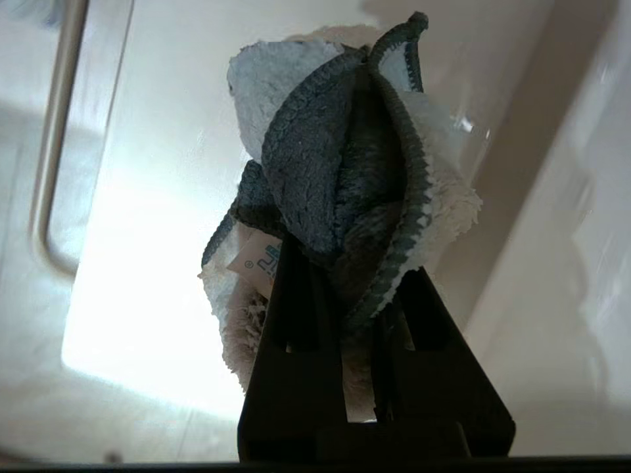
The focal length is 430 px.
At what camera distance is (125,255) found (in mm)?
268

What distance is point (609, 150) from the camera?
278 millimetres

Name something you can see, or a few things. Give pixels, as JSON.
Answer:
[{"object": "towel", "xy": [342, 163]}]

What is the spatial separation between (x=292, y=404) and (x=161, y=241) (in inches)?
8.54

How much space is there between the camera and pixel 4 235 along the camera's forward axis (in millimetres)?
1144

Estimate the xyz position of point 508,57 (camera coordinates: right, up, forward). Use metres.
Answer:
(0.111, 0.103, 0.248)

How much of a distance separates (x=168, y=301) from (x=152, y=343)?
0.03 meters

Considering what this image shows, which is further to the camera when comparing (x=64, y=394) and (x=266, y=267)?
(x=64, y=394)

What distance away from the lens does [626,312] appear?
11.81 inches

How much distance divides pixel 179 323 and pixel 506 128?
0.764 ft

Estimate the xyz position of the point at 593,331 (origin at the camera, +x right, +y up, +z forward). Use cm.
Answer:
(19.4, -6.6, 30.0)

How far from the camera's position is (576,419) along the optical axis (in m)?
0.31

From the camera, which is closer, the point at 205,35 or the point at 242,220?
the point at 242,220

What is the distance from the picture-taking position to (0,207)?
1127mm

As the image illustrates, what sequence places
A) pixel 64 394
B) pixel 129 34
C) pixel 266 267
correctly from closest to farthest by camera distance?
1. pixel 266 267
2. pixel 129 34
3. pixel 64 394

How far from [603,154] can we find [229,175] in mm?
239

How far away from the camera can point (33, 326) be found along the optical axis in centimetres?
118.9

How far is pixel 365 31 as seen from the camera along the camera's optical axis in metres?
0.25
